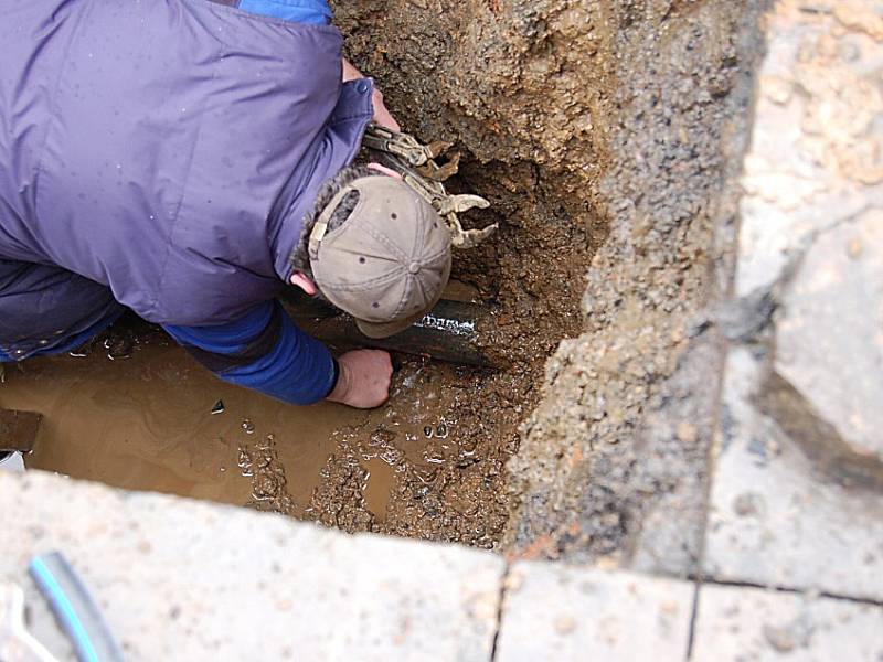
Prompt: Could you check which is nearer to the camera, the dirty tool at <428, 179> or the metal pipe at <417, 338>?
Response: the dirty tool

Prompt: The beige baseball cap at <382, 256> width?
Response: roughly 0.19 meters

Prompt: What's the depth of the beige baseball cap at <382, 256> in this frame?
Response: roughly 1.61 meters

